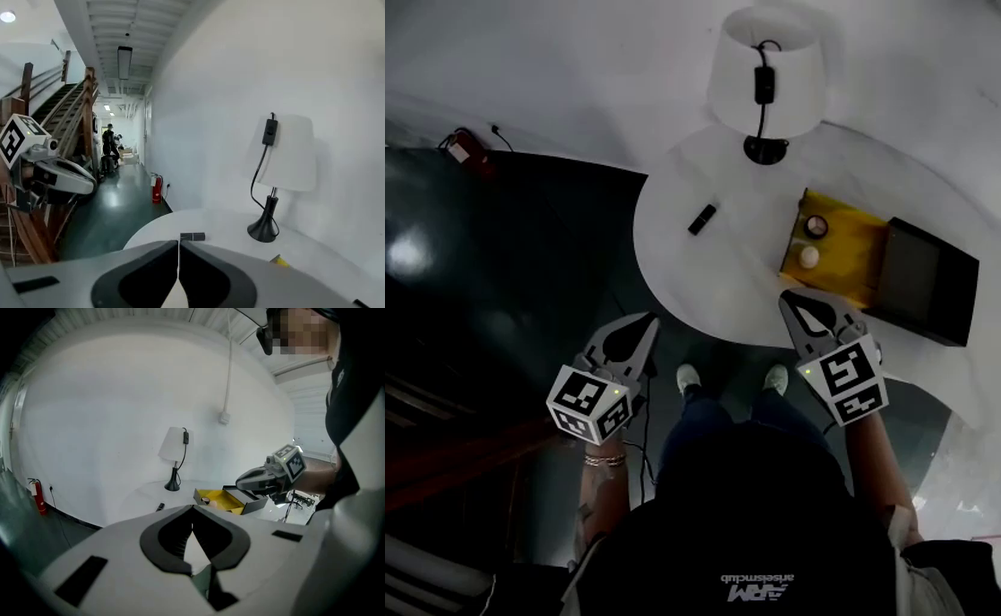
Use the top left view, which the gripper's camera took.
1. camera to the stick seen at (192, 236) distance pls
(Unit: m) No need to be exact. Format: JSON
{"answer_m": 0.3}
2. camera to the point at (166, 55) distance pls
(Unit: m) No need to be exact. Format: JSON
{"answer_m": 2.0}
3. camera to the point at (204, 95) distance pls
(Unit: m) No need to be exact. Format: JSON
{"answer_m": 1.0}
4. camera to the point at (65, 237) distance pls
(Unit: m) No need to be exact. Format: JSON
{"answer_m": 0.9}
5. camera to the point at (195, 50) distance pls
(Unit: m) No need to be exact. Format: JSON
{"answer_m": 1.1}
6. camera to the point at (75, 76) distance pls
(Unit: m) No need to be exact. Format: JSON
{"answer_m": 2.3}
